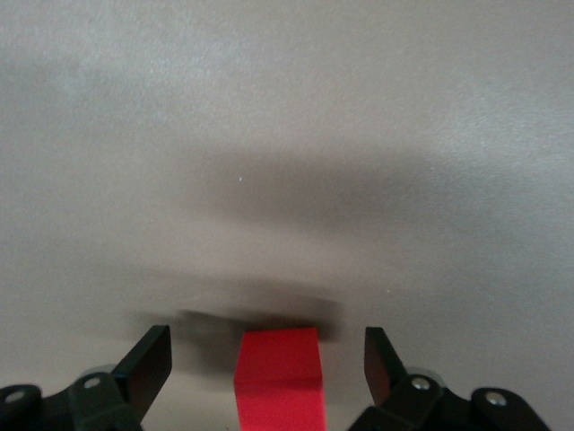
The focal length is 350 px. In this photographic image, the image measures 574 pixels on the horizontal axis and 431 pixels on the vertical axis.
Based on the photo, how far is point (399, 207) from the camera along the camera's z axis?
14.0 cm

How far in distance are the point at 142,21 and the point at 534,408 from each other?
236 mm

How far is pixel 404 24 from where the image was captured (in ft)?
0.404

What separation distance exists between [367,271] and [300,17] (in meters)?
0.101

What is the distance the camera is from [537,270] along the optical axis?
0.146 meters

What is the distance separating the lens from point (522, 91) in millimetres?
129

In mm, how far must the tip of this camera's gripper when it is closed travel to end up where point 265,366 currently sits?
31

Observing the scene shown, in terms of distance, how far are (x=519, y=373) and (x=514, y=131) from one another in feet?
0.359

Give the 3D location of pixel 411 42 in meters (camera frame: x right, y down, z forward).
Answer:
(0.044, -0.064, 0.125)

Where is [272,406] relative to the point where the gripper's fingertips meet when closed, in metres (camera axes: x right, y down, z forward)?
(0.004, 0.007, -0.036)

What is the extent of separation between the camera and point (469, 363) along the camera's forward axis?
157 mm

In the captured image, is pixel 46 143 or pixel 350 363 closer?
pixel 46 143

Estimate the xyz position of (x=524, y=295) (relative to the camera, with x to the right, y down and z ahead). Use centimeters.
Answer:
(10.2, 3.3, 14.9)

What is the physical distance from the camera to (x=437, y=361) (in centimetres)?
15.7

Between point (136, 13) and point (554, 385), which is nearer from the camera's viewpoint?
point (136, 13)

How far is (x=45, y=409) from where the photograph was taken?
0.101 metres

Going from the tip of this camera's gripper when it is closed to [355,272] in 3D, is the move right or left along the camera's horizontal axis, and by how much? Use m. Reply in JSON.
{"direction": "right", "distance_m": 0.038}

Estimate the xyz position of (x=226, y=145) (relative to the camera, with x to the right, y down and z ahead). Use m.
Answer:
(-0.024, -0.028, 0.133)

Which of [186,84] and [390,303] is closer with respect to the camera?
[186,84]

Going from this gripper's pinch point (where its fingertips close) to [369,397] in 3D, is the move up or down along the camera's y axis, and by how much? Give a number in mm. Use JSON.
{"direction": "down", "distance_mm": 21}

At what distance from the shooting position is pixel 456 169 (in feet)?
0.446

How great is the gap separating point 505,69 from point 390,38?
44mm

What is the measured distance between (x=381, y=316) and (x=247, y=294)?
0.059 meters

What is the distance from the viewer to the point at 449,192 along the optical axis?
13.8cm

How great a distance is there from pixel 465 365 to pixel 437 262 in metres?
0.053
